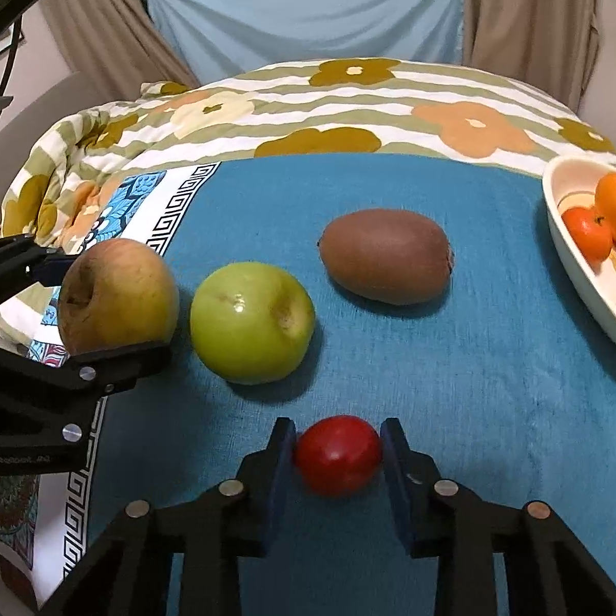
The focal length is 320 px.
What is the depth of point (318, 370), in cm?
14.8
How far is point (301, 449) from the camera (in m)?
0.113
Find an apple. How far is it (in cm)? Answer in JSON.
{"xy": [253, 314], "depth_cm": 11.1}
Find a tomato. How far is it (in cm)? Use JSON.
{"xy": [339, 451], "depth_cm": 10.7}
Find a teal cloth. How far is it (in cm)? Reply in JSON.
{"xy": [501, 379], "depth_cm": 13.6}
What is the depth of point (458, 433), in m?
0.129
